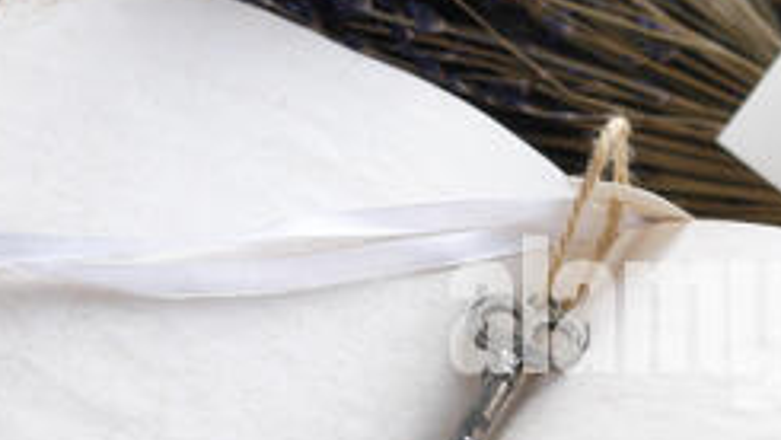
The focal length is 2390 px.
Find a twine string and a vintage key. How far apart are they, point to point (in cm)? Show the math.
Twine string: at (584, 199), depth ≈ 41.5 cm
Vintage key: at (502, 387), depth ≈ 40.4 cm
Gap across the image ≈ 3.5 cm
Depth gap = 41.5 - 40.4 = 1.1 cm
Total distance = sqrt(gap across the image^2 + depth gap^2) = sqrt(3.5^2 + 1.1^2) = 3.7 cm
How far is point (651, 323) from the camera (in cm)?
40.3
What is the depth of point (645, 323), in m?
0.40
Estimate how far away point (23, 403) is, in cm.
38.5
